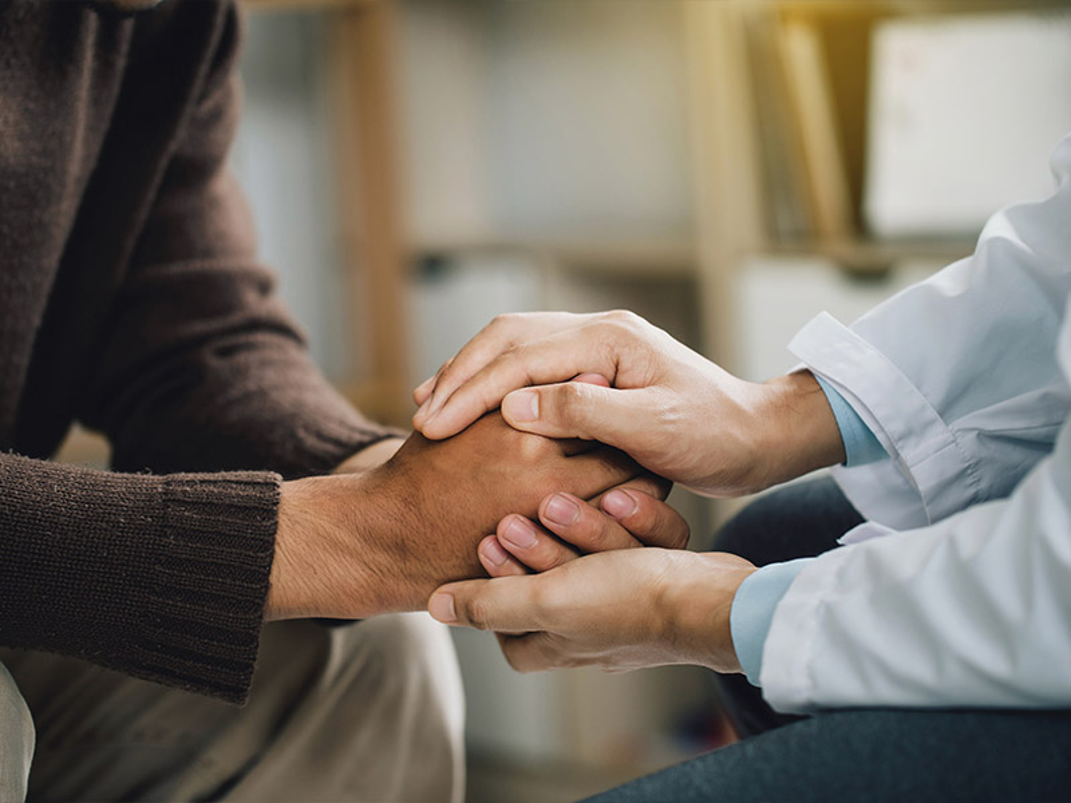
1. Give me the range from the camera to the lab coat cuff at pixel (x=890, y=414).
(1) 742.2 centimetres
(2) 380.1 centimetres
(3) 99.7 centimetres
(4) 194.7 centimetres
3
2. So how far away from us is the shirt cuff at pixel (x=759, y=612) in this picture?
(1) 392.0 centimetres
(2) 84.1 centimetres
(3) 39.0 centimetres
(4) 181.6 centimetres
2
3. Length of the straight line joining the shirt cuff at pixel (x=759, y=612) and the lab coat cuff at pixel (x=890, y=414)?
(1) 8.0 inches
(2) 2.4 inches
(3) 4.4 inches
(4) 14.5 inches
1
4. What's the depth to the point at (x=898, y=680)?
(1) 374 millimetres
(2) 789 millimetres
2
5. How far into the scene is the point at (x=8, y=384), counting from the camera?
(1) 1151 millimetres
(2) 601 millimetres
1
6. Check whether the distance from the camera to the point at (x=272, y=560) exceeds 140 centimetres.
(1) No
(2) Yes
1
